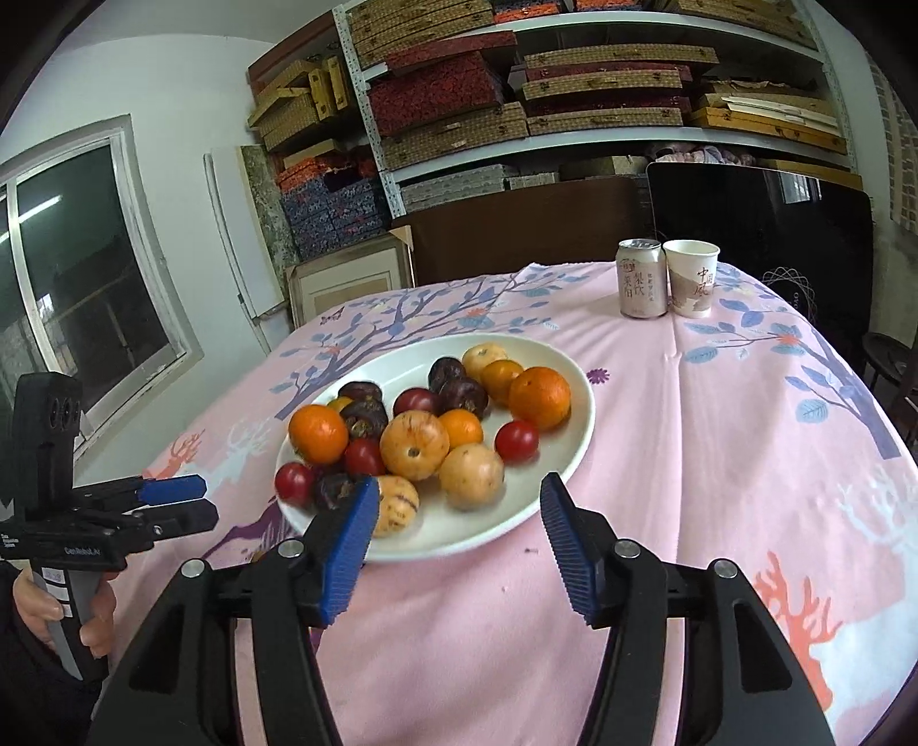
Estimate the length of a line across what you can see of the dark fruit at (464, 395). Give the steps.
Physical span ≈ 3.9 cm
Endpoints: (441, 390), (488, 401)
Apparent span = √((488 - 441)² + (401 - 390)²) = 48 px
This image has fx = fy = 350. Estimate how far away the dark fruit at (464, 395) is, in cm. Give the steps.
Distance from the camera = focal length · physical span / apparent span = 350 · 3.9 / 48 = 28.4 cm
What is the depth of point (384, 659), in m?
0.145
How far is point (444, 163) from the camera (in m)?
1.075
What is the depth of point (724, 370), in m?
0.257
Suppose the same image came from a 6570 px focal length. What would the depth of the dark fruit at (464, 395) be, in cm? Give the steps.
Distance from the camera = focal length · physical span / apparent span = 6570 · 3.9 / 48 = 533.8 cm
